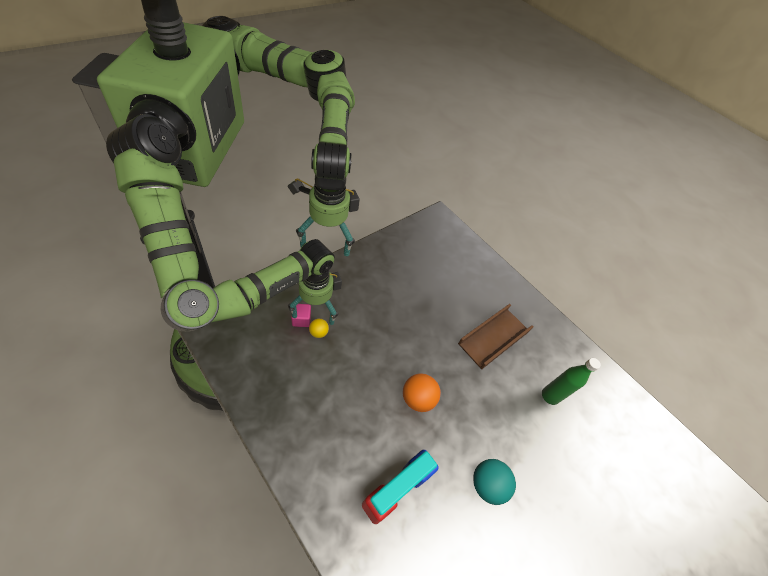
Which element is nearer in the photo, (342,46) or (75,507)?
(75,507)

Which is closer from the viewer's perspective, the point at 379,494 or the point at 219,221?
the point at 379,494

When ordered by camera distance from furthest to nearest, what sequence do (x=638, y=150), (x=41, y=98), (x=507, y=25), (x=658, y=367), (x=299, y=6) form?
(x=507, y=25) → (x=299, y=6) → (x=638, y=150) → (x=41, y=98) → (x=658, y=367)

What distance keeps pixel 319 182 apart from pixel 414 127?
274.7 cm

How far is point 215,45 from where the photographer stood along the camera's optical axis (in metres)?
0.850

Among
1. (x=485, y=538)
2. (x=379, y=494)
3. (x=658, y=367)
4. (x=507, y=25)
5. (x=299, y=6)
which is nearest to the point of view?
(x=379, y=494)

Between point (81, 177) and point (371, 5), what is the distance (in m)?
3.637

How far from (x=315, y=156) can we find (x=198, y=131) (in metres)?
0.279

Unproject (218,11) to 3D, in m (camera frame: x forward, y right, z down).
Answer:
(3.748, -1.534, -2.562)

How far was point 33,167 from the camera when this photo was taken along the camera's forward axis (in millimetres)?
2437

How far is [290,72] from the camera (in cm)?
91.1

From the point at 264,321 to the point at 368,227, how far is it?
1.528m

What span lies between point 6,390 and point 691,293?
376.2 centimetres

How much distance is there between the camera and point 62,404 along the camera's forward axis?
1.715 m

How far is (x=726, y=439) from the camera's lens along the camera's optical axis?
6.845 feet

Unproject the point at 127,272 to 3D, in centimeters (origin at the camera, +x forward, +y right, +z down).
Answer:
(212.3, -134.6, -8.1)

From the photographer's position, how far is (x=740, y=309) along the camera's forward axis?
2.641 m

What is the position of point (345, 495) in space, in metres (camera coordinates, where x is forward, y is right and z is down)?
(0.915, -0.087, 0.469)

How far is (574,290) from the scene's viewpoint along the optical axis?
8.267ft

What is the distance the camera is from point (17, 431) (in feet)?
5.359

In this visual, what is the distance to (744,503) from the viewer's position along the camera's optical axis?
40.98 inches

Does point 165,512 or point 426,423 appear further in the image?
point 165,512

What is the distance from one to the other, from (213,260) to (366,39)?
302.1 centimetres
